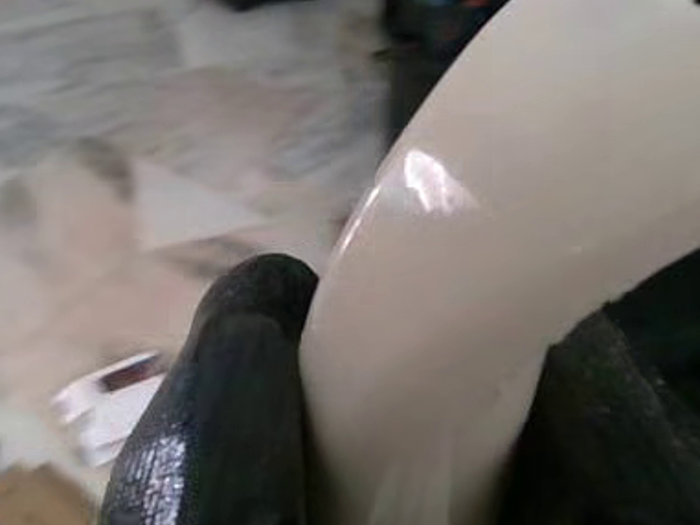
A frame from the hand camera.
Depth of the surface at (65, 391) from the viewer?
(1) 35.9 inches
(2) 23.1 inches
1
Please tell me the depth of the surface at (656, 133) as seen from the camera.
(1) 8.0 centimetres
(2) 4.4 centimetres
1
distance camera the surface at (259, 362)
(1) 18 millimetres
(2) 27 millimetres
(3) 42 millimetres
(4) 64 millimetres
4
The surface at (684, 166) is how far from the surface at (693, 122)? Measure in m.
0.004 metres
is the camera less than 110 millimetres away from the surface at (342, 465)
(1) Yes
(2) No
1
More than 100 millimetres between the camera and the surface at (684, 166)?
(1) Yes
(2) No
2
